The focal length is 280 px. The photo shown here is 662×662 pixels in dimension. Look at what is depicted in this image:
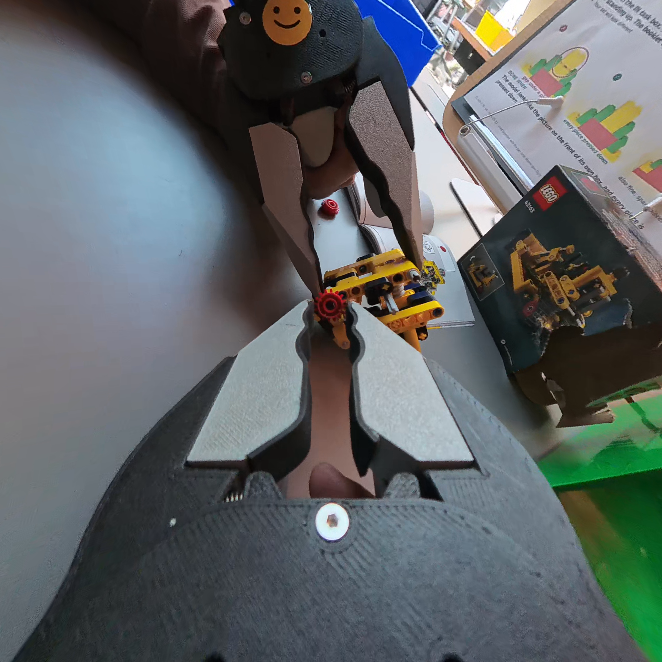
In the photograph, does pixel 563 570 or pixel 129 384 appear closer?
pixel 563 570

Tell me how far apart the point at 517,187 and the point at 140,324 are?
382 mm

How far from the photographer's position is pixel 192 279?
175 mm

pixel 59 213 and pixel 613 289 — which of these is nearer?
pixel 59 213

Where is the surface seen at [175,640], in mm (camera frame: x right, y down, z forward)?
(-21, 42, 38)

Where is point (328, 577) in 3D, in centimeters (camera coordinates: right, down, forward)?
(0.0, 3.8, 4.3)

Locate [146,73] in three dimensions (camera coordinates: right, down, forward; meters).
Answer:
(-0.165, -0.230, 0.248)

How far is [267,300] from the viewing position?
0.191m

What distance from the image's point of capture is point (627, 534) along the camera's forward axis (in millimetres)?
232

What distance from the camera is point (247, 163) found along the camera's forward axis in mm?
153

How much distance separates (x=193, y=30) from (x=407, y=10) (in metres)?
0.409

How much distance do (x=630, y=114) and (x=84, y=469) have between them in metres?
0.497

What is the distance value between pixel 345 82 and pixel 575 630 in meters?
0.215

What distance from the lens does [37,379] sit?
0.121m

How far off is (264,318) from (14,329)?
0.378ft

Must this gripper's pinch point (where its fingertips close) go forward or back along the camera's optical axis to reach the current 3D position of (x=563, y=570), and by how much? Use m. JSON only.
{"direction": "back", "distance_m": 0.105}

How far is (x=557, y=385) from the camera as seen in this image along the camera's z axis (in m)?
0.269

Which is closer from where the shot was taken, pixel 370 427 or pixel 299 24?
pixel 370 427

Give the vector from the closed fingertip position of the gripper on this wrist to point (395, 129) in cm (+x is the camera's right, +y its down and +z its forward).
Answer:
(3.6, -9.6, -0.2)

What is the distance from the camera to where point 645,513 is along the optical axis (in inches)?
10.09

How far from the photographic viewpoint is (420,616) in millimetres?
40

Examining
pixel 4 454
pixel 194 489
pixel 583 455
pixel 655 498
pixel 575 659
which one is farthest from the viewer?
pixel 655 498

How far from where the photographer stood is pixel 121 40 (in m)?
0.253

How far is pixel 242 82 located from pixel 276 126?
0.026 m

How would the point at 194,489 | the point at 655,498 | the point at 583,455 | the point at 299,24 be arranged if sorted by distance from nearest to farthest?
1. the point at 194,489
2. the point at 299,24
3. the point at 583,455
4. the point at 655,498

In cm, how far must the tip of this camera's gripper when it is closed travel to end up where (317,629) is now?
12.7

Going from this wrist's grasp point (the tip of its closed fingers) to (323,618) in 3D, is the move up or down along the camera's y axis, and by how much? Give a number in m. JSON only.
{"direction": "down", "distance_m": 0.055}
